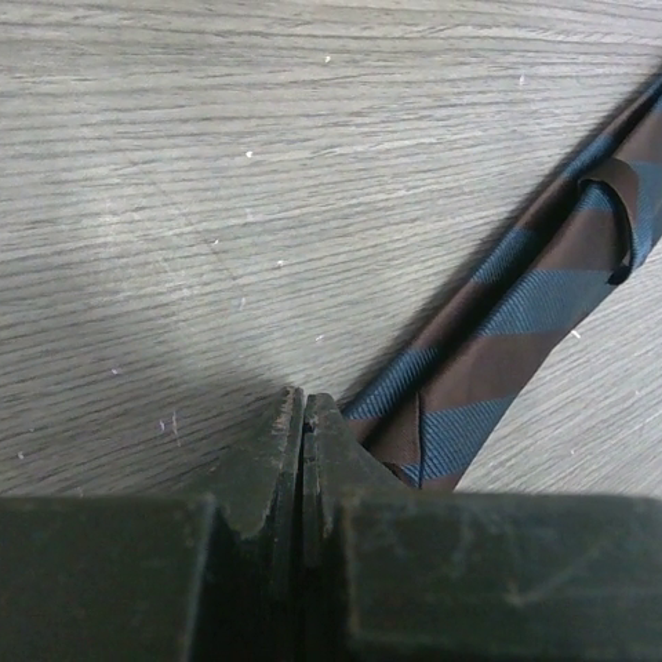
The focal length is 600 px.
the striped fabric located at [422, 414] left/right from fingers = right by 3.3 cm
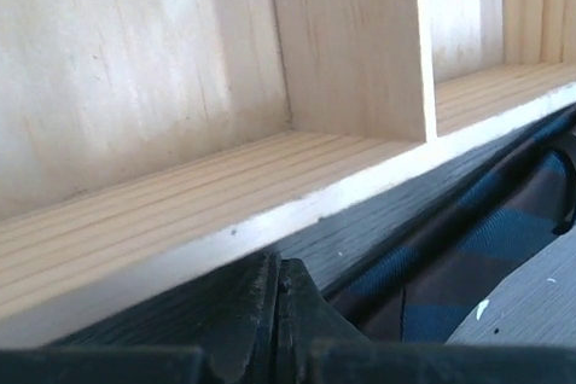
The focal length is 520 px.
the striped fabric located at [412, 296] left/right from fingers = right by 4.7 cm
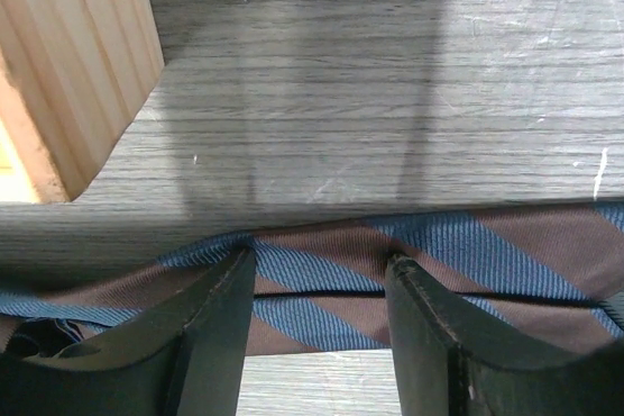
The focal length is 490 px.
the striped fabric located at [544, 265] left/right from fingers = right by 6.6 cm
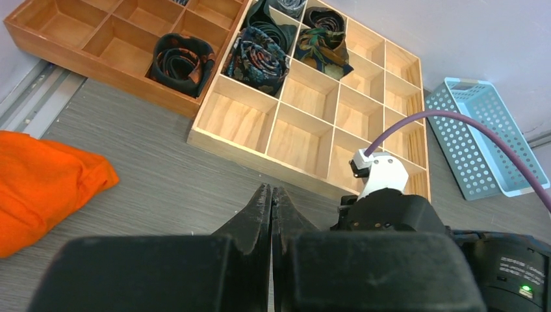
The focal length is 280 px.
the light wooden tray located at [293, 134] left/right from fingers = right by 3.5 cm
